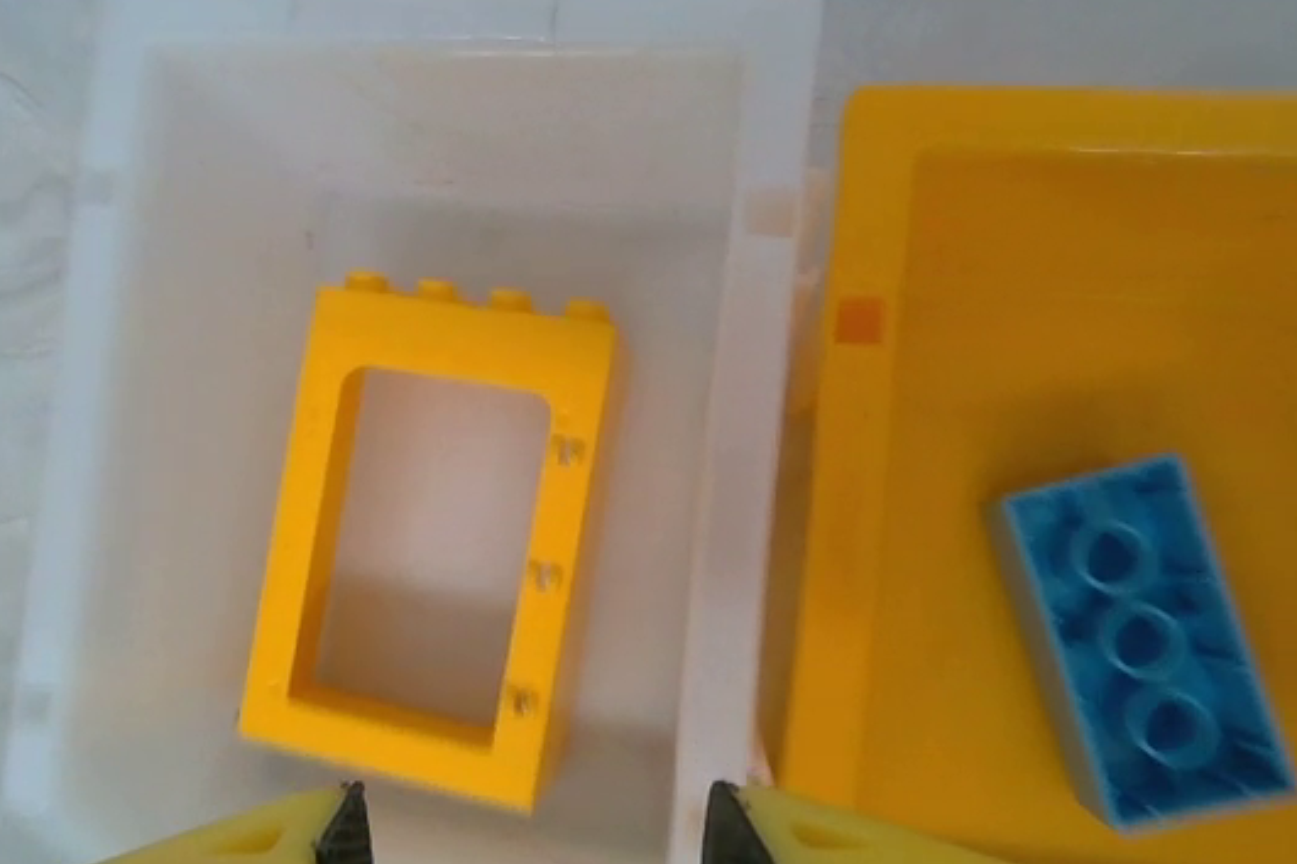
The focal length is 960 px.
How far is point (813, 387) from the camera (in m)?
0.154
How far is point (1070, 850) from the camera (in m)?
0.195
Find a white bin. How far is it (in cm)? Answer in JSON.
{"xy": [561, 143], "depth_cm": 18.2}
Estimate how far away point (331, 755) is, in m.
0.195
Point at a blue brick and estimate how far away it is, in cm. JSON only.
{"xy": [1158, 706], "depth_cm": 17.7}
